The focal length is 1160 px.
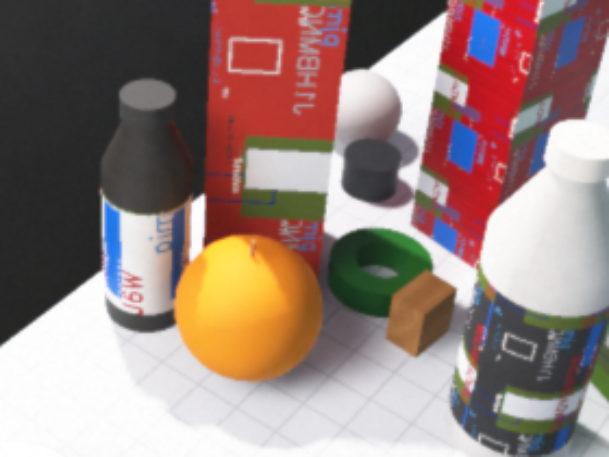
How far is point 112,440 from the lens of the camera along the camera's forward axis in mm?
623

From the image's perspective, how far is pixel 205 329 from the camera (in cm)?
62.4

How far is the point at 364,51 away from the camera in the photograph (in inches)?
70.57

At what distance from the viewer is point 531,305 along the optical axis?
0.56m

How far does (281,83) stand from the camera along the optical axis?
625mm

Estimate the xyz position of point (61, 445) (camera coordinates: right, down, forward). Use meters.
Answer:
(-0.129, 0.116, 0.617)

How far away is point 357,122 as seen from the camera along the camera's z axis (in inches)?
32.10

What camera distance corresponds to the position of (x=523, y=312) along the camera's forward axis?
1.859 ft

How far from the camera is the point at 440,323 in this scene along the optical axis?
0.70 m

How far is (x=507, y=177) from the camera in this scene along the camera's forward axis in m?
0.71
